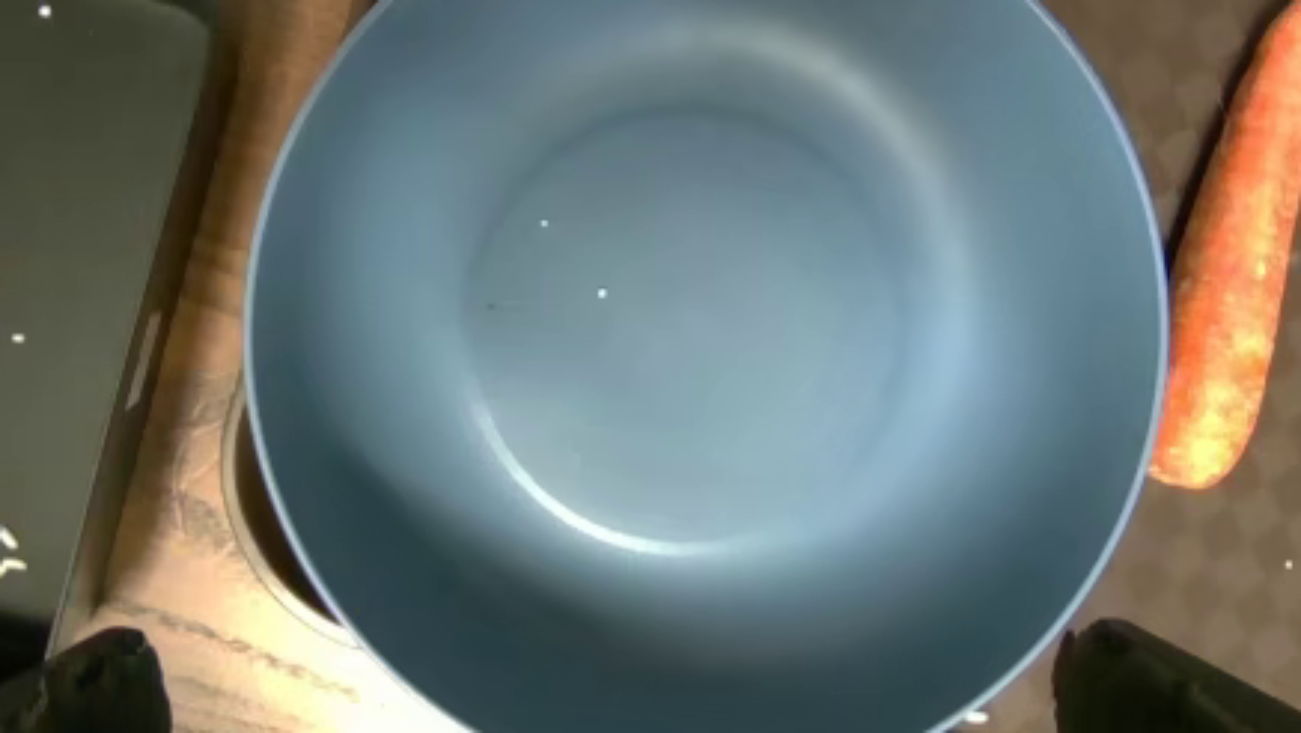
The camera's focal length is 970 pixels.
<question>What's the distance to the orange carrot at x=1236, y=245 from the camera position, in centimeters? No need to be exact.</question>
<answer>24</answer>
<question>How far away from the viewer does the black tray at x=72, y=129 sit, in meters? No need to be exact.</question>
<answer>0.24</answer>
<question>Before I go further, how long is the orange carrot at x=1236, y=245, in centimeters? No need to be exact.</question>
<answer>13</answer>
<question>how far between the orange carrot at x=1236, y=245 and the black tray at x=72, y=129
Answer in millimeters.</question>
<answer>293</answer>
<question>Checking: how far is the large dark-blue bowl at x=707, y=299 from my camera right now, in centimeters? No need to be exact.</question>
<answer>25</answer>
